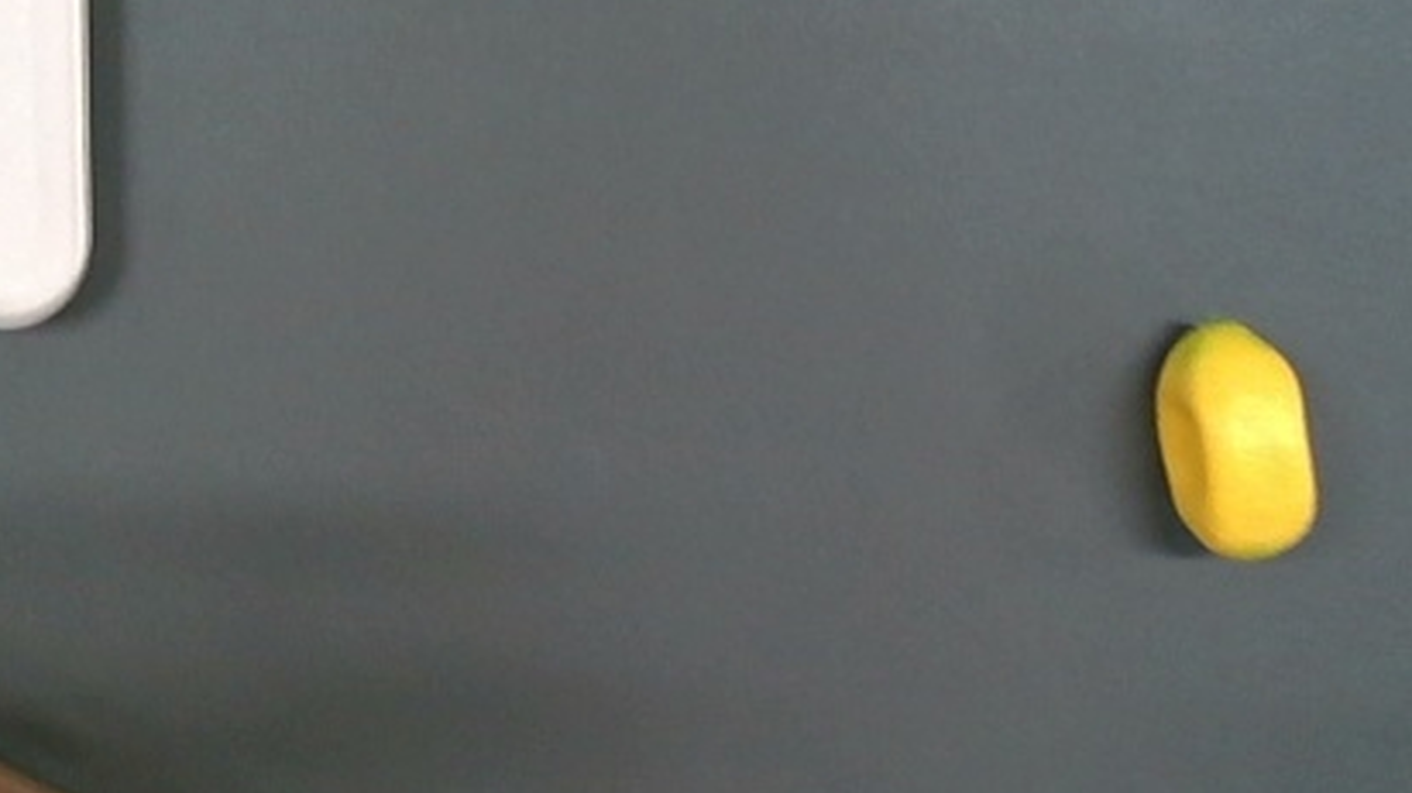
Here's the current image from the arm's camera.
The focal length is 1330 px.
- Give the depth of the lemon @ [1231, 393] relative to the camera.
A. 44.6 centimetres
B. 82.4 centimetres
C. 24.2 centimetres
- A.
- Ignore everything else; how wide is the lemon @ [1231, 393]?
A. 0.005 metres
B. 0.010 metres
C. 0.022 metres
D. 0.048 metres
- D.
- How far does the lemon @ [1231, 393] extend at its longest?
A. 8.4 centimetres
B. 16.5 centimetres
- A.
